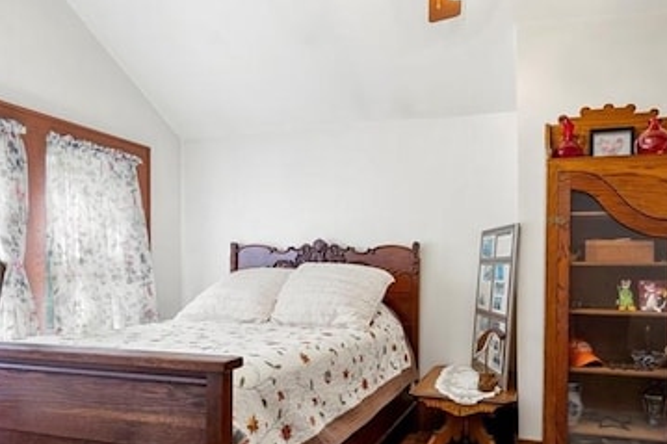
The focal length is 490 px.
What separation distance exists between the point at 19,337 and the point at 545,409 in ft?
9.56

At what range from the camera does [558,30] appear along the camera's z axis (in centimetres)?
262

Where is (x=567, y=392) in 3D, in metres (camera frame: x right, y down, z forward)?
(1.07, 0.78, 2.06)

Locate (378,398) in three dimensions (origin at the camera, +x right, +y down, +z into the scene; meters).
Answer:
(0.26, 0.97, 2.61)

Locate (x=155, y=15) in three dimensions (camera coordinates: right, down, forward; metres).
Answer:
(-1.08, -1.28, 3.44)

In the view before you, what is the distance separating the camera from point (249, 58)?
138 inches

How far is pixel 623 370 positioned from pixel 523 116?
143cm

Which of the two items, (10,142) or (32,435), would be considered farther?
(10,142)

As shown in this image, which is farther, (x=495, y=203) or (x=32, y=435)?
(x=495, y=203)

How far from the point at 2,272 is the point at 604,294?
3.36m

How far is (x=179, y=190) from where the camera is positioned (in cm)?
437

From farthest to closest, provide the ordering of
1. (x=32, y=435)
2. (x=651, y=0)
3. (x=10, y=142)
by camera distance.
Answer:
(x=10, y=142) → (x=651, y=0) → (x=32, y=435)

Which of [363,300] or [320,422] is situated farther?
[363,300]

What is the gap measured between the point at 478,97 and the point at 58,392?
8.95ft

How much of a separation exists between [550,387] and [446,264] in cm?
134

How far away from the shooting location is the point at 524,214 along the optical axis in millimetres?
2610

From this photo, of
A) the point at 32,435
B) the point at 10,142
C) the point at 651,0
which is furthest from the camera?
the point at 10,142

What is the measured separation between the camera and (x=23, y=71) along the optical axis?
10.8 ft

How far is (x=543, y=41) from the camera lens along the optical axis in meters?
2.65

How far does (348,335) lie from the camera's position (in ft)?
8.55

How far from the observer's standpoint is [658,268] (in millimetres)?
1988

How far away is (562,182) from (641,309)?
0.68m

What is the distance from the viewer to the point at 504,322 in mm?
2645
